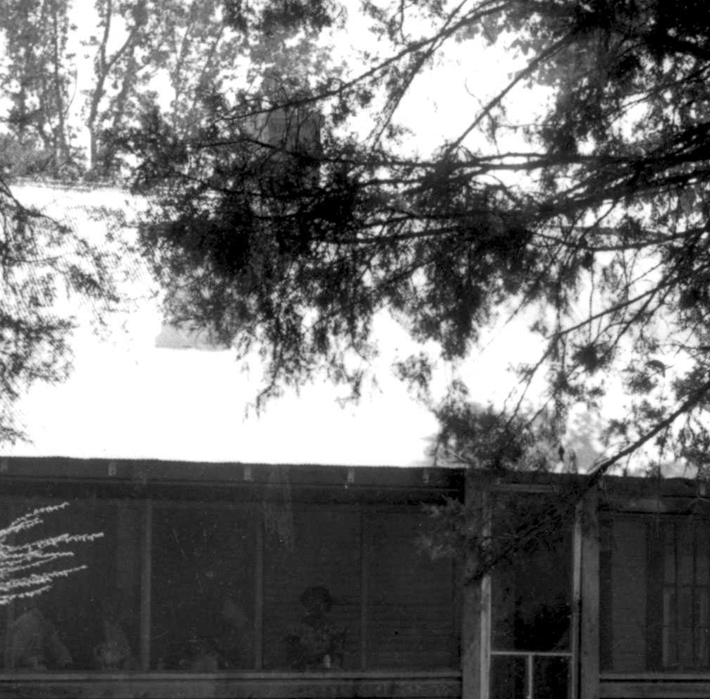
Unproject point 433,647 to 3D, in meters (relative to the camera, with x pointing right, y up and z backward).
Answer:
(0.84, -3.18, -20.33)

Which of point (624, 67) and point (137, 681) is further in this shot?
point (137, 681)

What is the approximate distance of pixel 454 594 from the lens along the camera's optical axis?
59.9ft

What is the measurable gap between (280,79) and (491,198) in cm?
127

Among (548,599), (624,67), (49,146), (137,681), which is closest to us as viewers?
(624,67)

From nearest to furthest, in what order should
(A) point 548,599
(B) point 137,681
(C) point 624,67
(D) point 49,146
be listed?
(C) point 624,67
(D) point 49,146
(B) point 137,681
(A) point 548,599

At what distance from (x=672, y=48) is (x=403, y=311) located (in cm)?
184

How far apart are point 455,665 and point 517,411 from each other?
981cm

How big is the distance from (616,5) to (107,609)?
42.3 feet

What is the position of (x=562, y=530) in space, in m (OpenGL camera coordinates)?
(1.06, -0.93, -9.77)

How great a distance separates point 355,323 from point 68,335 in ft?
4.06

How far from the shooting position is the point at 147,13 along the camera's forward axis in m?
37.9

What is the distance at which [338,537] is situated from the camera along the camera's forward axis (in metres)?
20.1

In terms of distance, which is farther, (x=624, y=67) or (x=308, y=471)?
(x=308, y=471)

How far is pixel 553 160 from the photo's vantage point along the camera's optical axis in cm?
809

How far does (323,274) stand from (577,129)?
123cm

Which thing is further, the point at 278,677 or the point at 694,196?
the point at 278,677

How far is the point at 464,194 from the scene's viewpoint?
8.23 metres

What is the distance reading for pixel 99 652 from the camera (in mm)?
17821

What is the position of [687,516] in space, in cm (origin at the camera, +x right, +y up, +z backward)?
(316, -159, -1816)

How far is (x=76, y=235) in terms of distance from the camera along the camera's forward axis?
820 centimetres

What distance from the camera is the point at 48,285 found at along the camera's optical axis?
8.17 m

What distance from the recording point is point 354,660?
64.1ft
